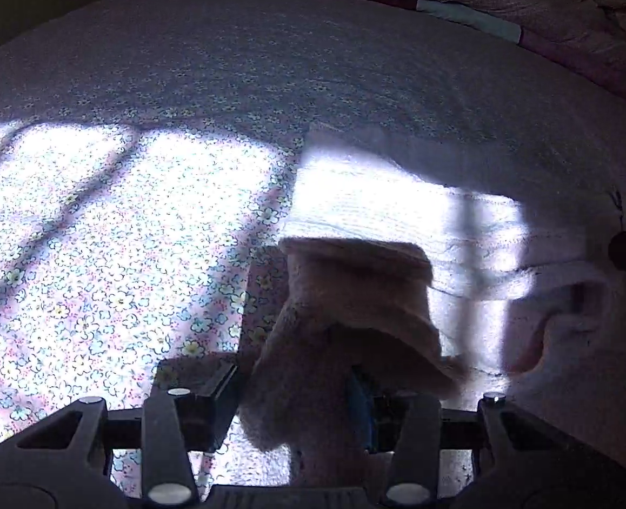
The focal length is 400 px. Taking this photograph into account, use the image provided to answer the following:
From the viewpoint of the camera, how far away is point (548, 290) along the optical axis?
0.218m

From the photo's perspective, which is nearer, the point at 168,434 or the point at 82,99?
the point at 168,434

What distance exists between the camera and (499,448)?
7.0 cm

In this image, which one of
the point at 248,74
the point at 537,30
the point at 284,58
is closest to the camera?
the point at 248,74

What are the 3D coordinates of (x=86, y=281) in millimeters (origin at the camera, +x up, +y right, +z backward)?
(-12, -117, -185)

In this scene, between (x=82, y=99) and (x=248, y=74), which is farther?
(x=248, y=74)

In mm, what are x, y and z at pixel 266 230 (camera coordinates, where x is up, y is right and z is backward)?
(14, -26, -226)

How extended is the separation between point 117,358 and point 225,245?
84mm

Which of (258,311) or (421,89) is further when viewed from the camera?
(421,89)

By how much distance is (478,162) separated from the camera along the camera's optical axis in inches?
12.30

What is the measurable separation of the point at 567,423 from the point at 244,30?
22.08 inches

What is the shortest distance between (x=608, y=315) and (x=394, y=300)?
0.168 metres

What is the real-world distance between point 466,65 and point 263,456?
61.1cm

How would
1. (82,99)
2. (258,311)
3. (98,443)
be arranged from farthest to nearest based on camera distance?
(82,99) → (258,311) → (98,443)

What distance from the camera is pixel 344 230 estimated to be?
226mm

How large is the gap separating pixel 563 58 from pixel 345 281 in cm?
108.7

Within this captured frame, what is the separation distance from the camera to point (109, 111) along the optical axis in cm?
30.6

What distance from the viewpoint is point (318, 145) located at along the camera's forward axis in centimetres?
28.4

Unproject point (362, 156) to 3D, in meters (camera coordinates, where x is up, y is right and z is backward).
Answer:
(0.070, 0.035, -0.281)

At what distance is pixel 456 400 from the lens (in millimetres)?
162

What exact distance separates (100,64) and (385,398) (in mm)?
464

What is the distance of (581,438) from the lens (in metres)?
0.158

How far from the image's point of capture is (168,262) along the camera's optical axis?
202mm
